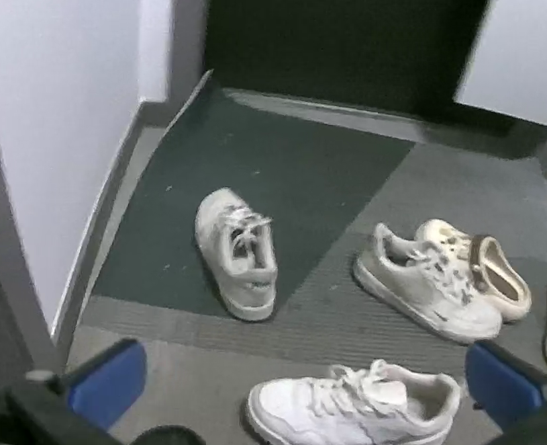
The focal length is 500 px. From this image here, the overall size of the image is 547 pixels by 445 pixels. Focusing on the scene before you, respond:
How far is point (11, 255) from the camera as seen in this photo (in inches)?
17.38

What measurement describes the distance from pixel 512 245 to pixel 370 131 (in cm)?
45.2

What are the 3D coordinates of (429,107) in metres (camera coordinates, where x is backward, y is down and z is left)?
(-1.293, -0.316, -0.426)

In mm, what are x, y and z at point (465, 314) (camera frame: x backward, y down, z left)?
(-759, 150, -312)

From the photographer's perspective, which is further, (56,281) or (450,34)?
(450,34)

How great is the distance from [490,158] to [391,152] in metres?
0.301

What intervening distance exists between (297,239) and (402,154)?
1.390 feet

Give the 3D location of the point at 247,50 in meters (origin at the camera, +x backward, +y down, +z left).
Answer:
(-1.192, -0.430, 0.068)

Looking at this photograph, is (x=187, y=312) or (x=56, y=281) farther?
(x=187, y=312)

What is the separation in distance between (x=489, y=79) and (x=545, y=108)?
18.1 centimetres

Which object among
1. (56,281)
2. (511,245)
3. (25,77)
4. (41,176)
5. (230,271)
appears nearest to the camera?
(25,77)

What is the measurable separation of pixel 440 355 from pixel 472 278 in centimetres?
15.0

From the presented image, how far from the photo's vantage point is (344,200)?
3.290 ft

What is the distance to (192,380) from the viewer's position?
662 mm

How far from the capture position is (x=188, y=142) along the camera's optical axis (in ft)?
3.430

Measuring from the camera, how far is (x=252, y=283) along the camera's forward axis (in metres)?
0.710

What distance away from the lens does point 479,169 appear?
1182mm

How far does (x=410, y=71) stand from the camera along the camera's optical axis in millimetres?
1226

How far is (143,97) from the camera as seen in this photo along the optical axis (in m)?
1.063

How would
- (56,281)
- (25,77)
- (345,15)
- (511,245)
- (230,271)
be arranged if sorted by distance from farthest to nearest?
(345,15), (511,245), (230,271), (56,281), (25,77)

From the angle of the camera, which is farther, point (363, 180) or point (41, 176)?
point (363, 180)

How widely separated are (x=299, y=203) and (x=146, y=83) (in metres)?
0.433

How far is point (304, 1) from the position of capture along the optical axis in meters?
1.111
